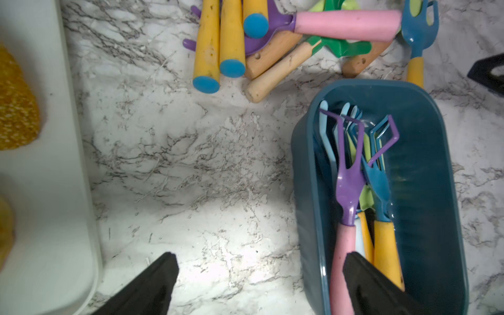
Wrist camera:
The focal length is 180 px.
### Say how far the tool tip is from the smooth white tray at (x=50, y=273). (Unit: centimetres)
My estimate: 18.7 centimetres.

